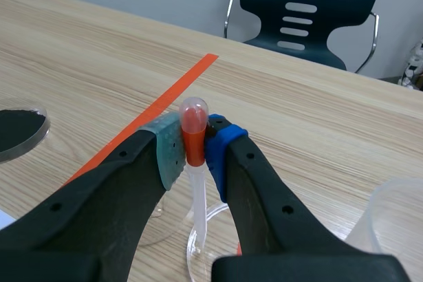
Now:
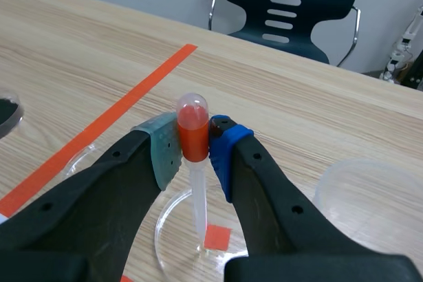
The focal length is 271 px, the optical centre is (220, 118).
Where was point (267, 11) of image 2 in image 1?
[283, 18]
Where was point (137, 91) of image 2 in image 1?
[160, 102]
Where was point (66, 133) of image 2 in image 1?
[92, 145]
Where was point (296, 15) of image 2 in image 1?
[311, 22]
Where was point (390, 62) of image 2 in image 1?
[408, 67]
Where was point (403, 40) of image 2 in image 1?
[422, 46]
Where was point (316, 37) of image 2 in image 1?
[333, 43]
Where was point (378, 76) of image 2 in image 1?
[396, 82]
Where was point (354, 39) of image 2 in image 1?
[373, 45]
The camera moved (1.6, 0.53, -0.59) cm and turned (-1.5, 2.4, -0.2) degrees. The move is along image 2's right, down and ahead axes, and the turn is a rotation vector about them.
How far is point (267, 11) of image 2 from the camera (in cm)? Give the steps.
Match in image 1: (283, 18)
Lens distortion: small
Corrected for the turn = (283, 18) rotated by (1.5, -2.4, 0.2) degrees = (272, 11)
Parallax in x = 272 - 267 = 5 px, too small to triangulate
Depth ≈ 102.0 cm
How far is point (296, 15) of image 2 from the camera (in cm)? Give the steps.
Match in image 1: (311, 22)
Lens distortion: small
Corrected for the turn = (311, 22) rotated by (1.5, -2.4, 0.2) degrees = (300, 16)
Parallax in x = 300 - 296 = 4 px, too small to triangulate
Depth ≈ 101.1 cm
